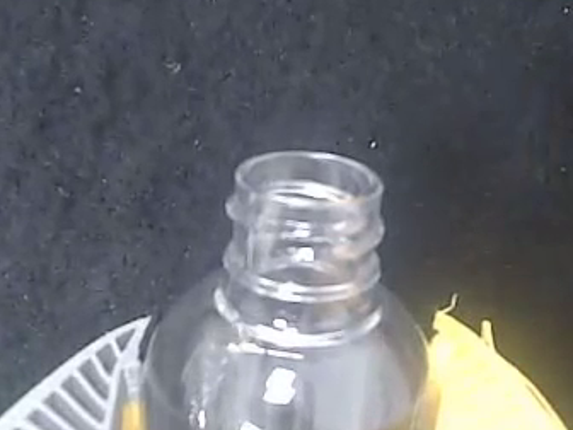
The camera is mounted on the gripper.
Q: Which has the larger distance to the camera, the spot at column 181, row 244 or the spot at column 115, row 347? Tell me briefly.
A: The spot at column 181, row 244.
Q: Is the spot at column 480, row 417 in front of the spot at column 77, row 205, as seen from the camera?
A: yes
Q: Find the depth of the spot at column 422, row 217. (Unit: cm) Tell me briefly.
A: 15.9 cm or so.
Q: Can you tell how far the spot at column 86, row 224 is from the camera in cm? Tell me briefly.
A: It's 15.5 cm away.
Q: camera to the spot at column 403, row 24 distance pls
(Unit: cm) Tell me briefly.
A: Roughly 15.5 cm.
